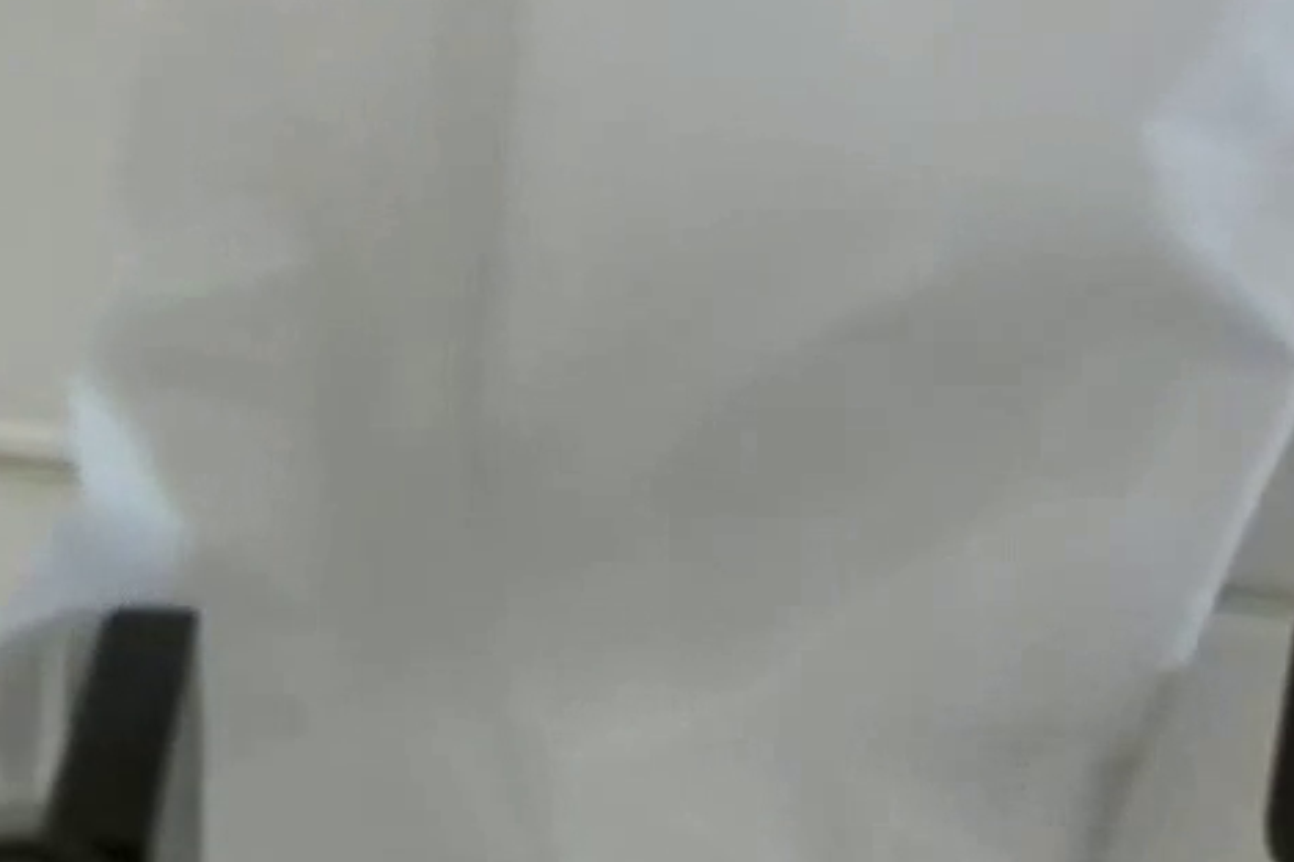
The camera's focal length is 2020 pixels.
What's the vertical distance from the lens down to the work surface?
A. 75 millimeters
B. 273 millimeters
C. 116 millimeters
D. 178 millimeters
D
